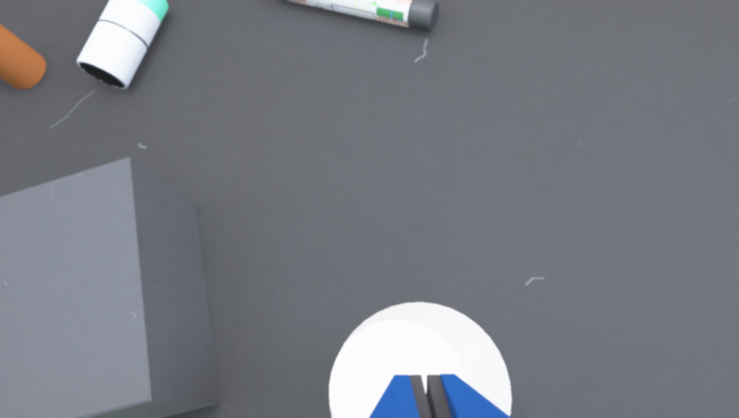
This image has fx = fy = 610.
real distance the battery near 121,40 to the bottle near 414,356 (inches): 9.6
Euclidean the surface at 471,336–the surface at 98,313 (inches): 5.5
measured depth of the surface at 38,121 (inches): 12.9
